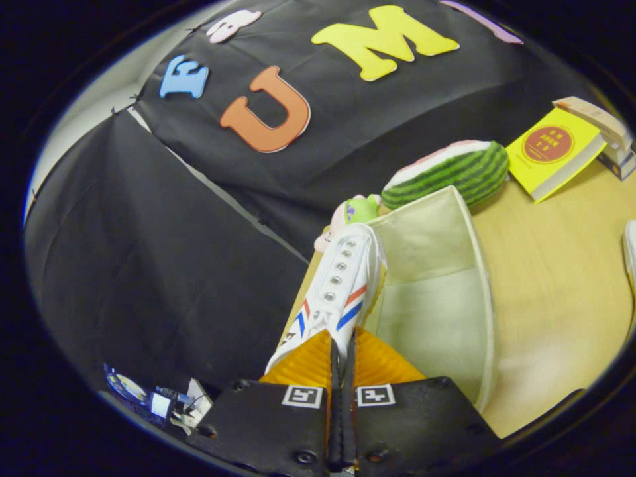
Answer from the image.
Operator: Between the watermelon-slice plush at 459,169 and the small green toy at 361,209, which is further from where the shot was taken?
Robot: The small green toy
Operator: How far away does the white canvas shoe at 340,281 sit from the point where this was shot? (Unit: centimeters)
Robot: ~15.6cm
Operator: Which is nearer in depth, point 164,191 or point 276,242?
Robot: Point 164,191
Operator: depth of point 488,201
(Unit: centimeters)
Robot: ~34.3cm
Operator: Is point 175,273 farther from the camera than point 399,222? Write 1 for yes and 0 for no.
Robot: 1
